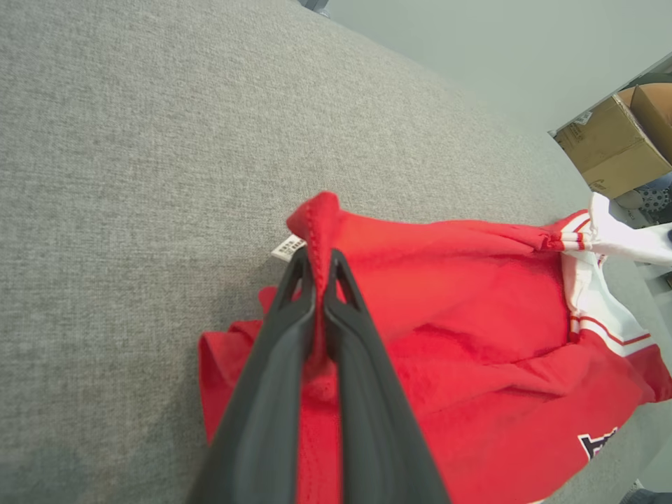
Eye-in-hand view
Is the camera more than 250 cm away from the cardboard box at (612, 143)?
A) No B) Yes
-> A
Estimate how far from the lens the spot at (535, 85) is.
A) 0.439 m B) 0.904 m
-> B
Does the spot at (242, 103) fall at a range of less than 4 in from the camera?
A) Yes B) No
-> B
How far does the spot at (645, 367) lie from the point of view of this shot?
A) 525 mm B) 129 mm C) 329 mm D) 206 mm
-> C
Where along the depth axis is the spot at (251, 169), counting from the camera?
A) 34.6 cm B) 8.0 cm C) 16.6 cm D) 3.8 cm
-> C
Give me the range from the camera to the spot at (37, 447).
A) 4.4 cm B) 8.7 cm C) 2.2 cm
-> B
